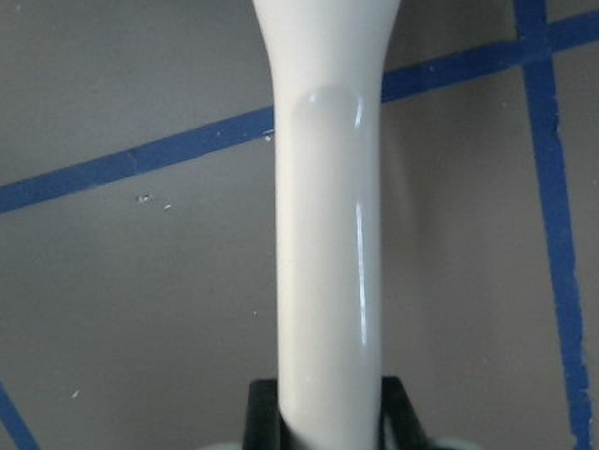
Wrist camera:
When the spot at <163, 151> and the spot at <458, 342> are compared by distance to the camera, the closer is the spot at <163, 151>.
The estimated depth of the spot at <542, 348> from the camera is 24.9 cm.
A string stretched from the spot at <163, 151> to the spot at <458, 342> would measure 13.9 cm.
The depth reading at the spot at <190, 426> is 26.5 cm.
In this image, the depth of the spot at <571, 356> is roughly 25.1 cm.
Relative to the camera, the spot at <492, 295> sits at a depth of 23.8 cm.
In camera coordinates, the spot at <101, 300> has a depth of 23.7 cm.
